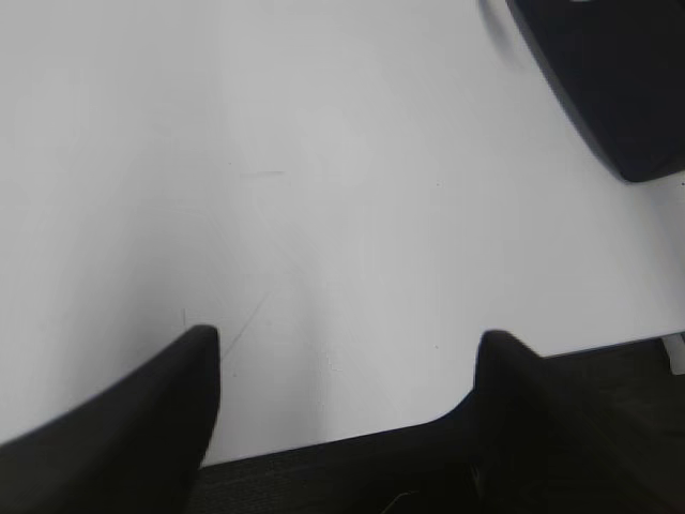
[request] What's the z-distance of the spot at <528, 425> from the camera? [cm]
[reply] 9.2cm
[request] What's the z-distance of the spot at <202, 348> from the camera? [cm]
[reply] 10.4cm
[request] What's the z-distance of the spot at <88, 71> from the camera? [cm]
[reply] 38.5cm
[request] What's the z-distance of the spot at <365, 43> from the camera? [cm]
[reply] 40.6cm
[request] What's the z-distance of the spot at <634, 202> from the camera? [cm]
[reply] 36.5cm
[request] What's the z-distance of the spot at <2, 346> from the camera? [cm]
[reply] 31.0cm
